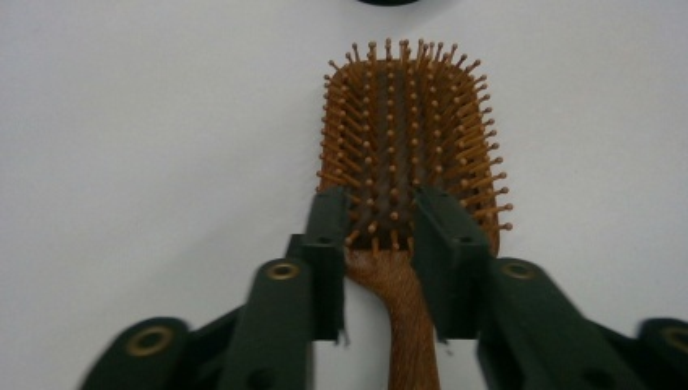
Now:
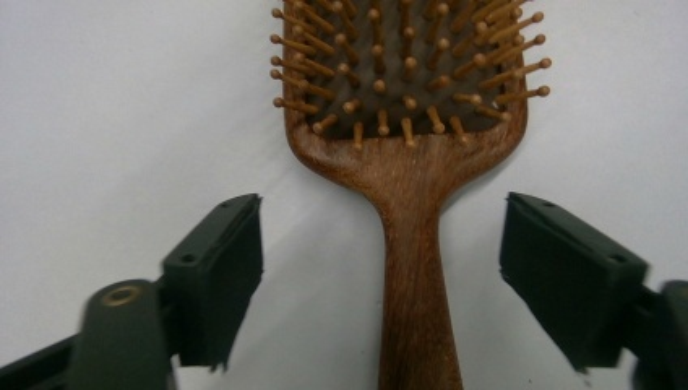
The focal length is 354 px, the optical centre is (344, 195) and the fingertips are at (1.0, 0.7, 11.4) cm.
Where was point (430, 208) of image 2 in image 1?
[426, 308]
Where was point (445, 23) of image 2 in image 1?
[439, 159]
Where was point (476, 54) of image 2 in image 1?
[461, 179]
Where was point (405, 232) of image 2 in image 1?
[407, 325]
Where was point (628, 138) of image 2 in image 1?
[578, 262]
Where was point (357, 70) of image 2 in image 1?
[377, 201]
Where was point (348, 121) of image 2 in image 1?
[368, 236]
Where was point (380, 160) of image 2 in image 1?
[390, 267]
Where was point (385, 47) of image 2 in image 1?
[397, 186]
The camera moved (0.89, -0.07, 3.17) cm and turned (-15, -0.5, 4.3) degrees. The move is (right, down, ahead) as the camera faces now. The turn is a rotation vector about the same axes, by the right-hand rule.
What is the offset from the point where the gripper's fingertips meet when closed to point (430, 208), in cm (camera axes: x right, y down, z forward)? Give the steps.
Same point in image 1: (426, 308)
Lens distortion: small
With the camera's turn undone = (426, 308) rotated by (15, 0.5, -4.3) degrees = (430, 206)
Parallax in y = 206 - 208 = -2 px, too small to triangulate
Estimated depth ≈ 10.1 cm
Right of the camera = (x - centre x) * depth / focal length = (430 - 344) * 10.1 / 354 = 2.5 cm
Down from the camera = (y - centre y) * depth / focal length = (208 - 195) * 10.1 / 354 = 0.4 cm
Offset = (right, down, depth) - fingertips = (2.5, 0.4, 10.1) - (1.0, 0.7, 11.4) = (1.5, -0.3, -1.3) cm
Between the fingers? yes
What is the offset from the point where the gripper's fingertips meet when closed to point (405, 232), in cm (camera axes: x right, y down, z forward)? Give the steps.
Same point in image 1: (407, 325)
Lens distortion: small, but the shift is too small to rely on once the turn is undone
Estimated depth ≈ 9.9 cm
Right of the camera = (x - centre x) * depth / focal length = (405 - 344) * 9.9 / 354 = 1.7 cm
Down from the camera = (y - centre y) * depth / focal length = (232 - 195) * 9.9 / 354 = 1.0 cm
Offset = (right, down, depth) - fingertips = (1.7, 1.0, 9.9) - (1.0, 0.7, 11.4) = (0.7, 0.3, -1.5) cm
Between the fingers? yes
